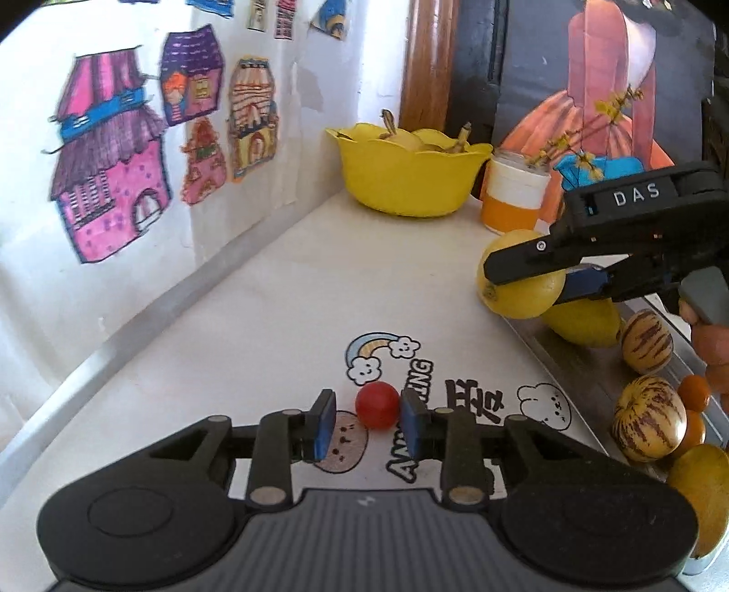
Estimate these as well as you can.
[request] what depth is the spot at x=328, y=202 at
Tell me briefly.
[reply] Roughly 16.7 inches from the viewpoint.
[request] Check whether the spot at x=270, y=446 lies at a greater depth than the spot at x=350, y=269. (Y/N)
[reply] N
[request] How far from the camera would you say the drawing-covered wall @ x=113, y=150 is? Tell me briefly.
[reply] Approximately 4.7 inches.
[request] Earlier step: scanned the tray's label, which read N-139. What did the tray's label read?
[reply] N-139
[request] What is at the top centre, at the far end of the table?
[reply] It is a yellow bowl with gourd-like items in it.
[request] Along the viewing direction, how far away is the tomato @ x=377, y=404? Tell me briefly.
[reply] About 6.1 inches from the camera.
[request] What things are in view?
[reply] Small red ball, yellow bowl, jar, striped round fruits, tray, house drawings, black grippers
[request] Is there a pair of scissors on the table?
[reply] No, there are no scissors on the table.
